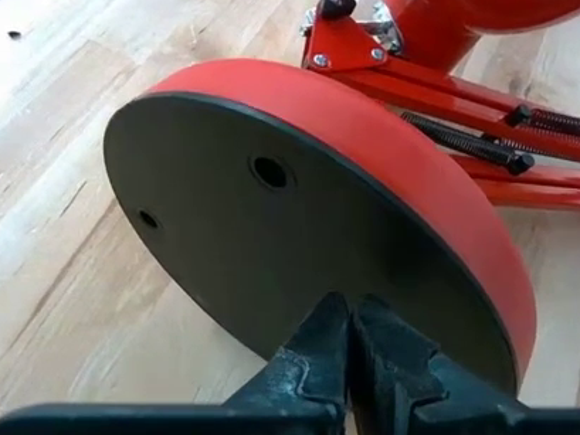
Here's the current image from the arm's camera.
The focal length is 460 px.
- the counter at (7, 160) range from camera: 24.3 centimetres
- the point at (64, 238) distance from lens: 22.9 centimetres
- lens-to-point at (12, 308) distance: 21.2 centimetres
